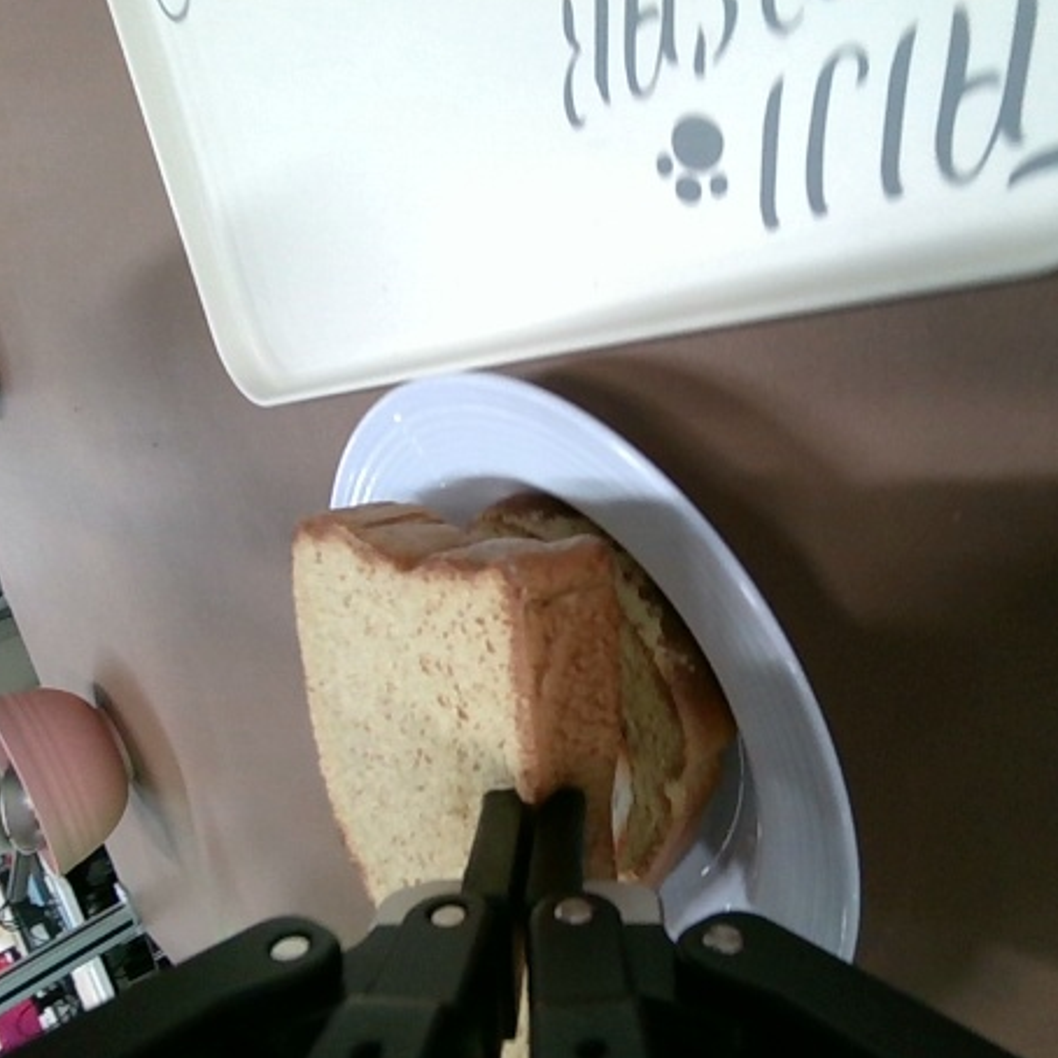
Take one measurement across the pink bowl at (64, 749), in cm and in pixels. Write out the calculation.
Physical span ≈ 17.4 cm
Edges: (26, 689), (101, 840)
Apparent span = sqrt((101 - 26)^2 + (840 - 689)^2) = 169 px
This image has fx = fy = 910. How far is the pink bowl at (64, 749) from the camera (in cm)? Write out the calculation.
Depth = focal length * physical span / apparent span = 910 * 17.4 / 169 = 93.7 cm
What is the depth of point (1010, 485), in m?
0.18
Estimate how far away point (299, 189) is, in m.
0.33
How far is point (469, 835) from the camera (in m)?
0.17
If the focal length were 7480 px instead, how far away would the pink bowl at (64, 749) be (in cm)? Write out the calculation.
Depth = focal length * physical span / apparent span = 7480 * 17.4 / 169 = 770.1 cm
